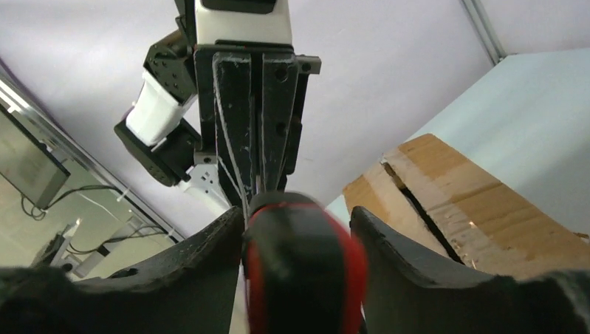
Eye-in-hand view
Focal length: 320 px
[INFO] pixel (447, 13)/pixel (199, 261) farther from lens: pixel (447, 13)
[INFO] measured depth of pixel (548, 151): 52.5cm
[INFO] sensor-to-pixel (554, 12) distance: 69.1cm
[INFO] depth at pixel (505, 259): 20.2cm
